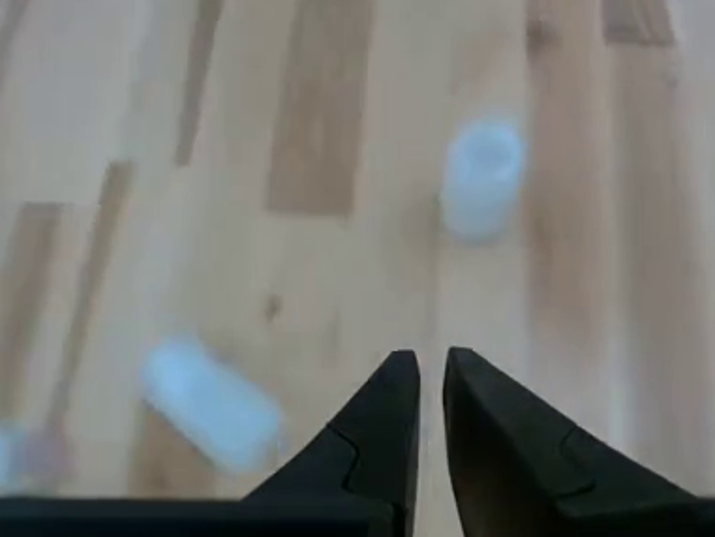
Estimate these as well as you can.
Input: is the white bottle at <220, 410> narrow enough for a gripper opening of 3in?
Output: Yep.
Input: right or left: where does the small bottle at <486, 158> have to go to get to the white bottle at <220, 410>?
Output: Left.
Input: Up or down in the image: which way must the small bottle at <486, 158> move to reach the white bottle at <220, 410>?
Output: Down.
